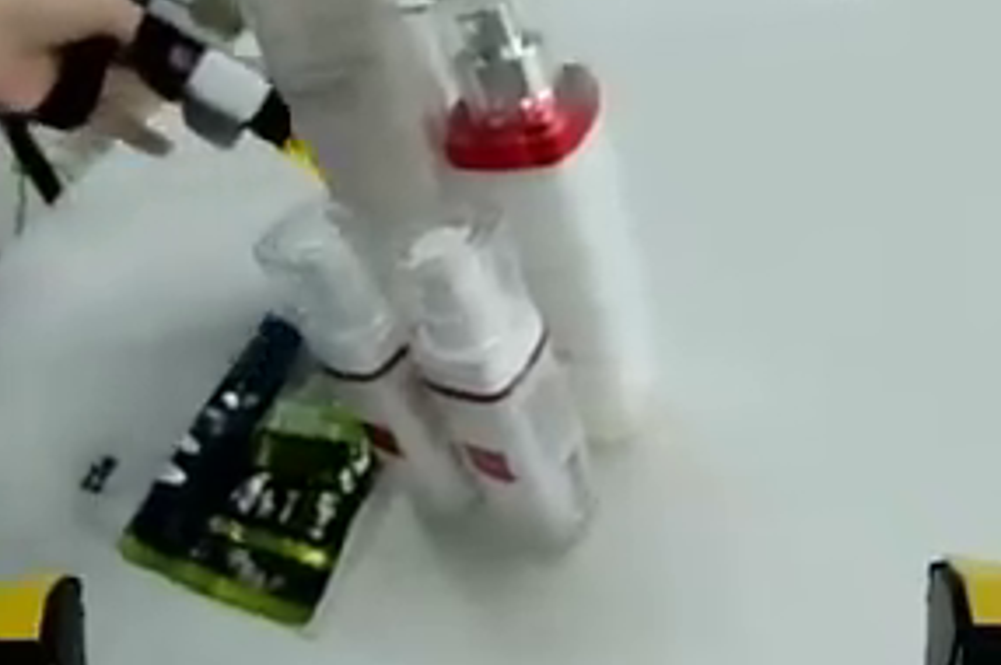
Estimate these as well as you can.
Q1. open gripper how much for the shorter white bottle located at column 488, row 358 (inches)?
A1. roughly 1.4 inches

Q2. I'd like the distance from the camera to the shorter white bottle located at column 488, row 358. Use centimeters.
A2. roughly 17.9 centimeters

